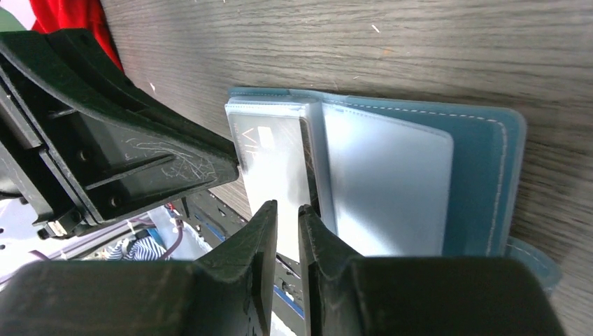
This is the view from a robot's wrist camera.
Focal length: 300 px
The camera sees the surface at (62, 83) at a depth of 13.9 cm.
The camera sees the surface at (399, 171) at a depth of 10.7 cm.
The camera sees the surface at (98, 213) at a depth of 16.0 cm.
